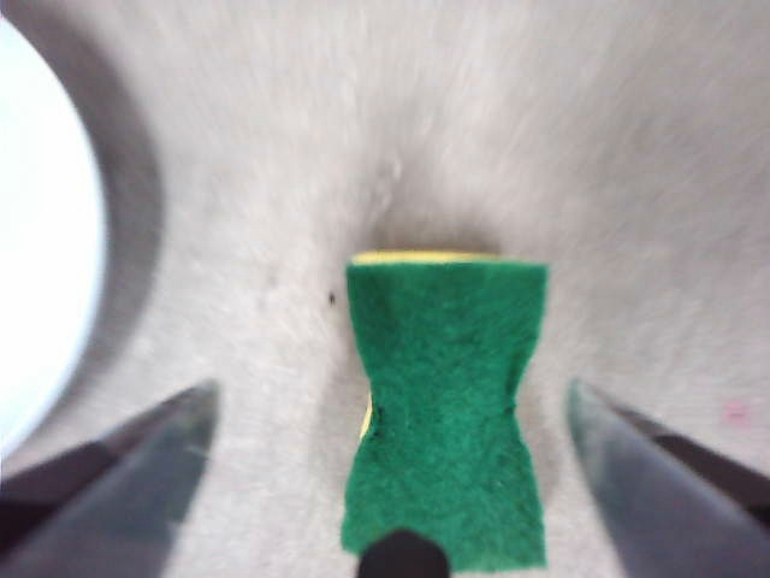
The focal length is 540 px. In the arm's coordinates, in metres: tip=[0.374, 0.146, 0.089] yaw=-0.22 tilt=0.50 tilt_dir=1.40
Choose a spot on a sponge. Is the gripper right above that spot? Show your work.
Sponge: at (448, 322)
Where the gripper would land: (395, 384)
Offset right in the image ≈ 0.017 m
Offset up in the image ≈ 0.021 m
Image right, in the arm's axes = (cos(yaw), sin(yaw)) = (cos(-0.22), sin(-0.22)) = (0.976, -0.218)
Image up, in the arm's axes = (-sin(yaw), cos(yaw)) = (0.218, 0.976)
Move = offset right × image right + offset up × image up = 0.017 × (0.976, -0.218) + 0.021 × (0.218, 0.976) = (0.021, 0.017) m
Goal = tip + move = (0.374, 0.146) + (0.021, 0.017) = (0.395, 0.163) m
Length of the move = √(0.021² + 0.017²) = 0.027 m
Lined up (within 0.02 m)? 0.027 ≥ 0.02, so no
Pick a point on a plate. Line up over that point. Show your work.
Plate: at (52, 201)
Where the gripper would land: (395, 384)
Offset right in the image ≈ -0.127 m
Offset up in the image ≈ 0.064 m
Image right, in the arm's axes = (cos(yaw), sin(yaw)) = (cos(-0.22), sin(-0.22)) = (0.976, -0.218)
Image up, in the arm's axes = (-sin(yaw), cos(yaw)) = (0.218, 0.976)
Move = offset right × image right + offset up × image up = -0.127 × (0.976, -0.218) + 0.064 × (0.218, 0.976) = (-0.110, 0.090) m
Goal = tip + move = (0.374, 0.146) + (-0.110, 0.090) = (0.264, 0.236) m
Length of the move = √((-0.110)² + 0.090²) = 0.142 m
Lined up to begin with (within 0.02 m)? 0.142 ≥ 0.02, so no
